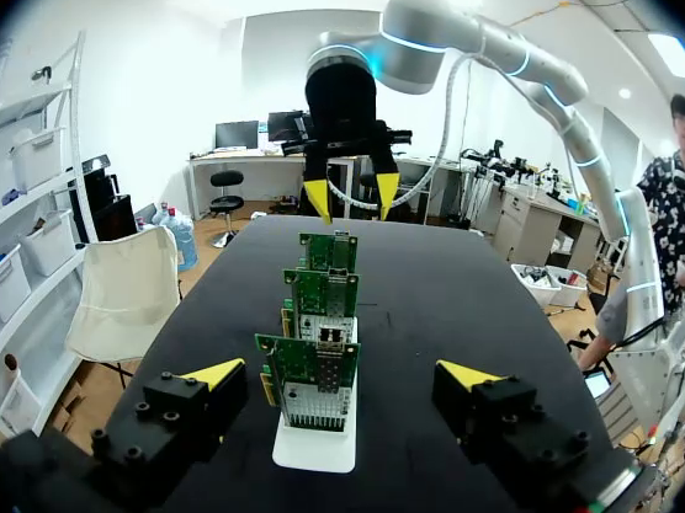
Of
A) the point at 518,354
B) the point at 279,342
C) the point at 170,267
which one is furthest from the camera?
the point at 170,267

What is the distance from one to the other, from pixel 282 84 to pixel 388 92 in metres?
1.233

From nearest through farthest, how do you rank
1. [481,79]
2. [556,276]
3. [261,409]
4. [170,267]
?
[261,409] → [170,267] → [556,276] → [481,79]

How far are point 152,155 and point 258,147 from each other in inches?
52.65

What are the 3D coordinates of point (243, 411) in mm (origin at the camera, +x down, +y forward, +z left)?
(169, 232, 109)

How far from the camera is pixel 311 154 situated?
258mm

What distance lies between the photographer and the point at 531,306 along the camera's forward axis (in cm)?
41.9

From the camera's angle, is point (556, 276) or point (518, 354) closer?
point (518, 354)

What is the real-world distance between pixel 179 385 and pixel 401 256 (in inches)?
21.11

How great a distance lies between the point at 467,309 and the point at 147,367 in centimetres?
51.5

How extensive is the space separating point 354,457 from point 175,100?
3.005 metres

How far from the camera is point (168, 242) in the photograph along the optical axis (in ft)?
3.001

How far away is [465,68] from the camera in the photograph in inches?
86.74

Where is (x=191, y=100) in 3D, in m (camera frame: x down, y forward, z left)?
(-1.759, 2.120, 1.647)

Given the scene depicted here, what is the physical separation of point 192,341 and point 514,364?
47.4 cm

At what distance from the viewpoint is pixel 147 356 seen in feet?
0.880

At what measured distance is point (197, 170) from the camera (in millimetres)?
2517

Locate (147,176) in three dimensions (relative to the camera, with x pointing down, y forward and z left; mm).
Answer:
(-760, 1789, 1770)

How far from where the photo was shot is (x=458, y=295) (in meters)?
0.447

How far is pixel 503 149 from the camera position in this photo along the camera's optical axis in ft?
7.937

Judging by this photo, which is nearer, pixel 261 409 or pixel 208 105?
pixel 261 409

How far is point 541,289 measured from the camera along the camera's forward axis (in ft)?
4.815

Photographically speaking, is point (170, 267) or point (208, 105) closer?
point (170, 267)
